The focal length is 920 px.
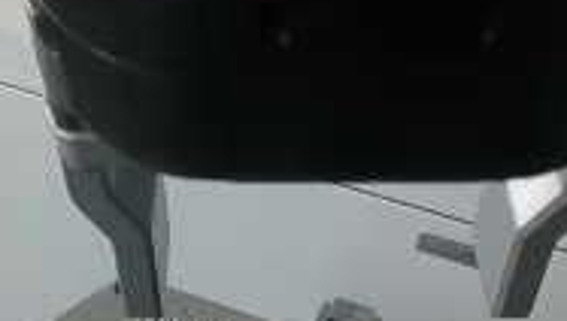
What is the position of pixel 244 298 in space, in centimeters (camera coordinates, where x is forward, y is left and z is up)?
(138.7, 6.0, -21.0)

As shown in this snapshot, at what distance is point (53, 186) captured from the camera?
4.758ft

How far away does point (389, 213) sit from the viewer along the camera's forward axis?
1.291 metres

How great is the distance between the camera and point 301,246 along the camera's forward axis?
1.341 meters

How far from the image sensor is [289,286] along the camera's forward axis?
1360 millimetres

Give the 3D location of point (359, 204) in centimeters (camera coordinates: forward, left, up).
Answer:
(130.2, -10.7, -6.2)

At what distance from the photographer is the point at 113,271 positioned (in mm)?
1452

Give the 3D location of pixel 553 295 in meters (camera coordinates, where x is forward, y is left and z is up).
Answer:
(1.248, -0.365, -0.183)

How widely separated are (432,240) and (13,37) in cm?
87.7

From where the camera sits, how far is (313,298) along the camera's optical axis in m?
1.352

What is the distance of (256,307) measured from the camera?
1.384 meters

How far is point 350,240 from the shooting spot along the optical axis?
4.322 ft

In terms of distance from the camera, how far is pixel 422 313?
130.7cm
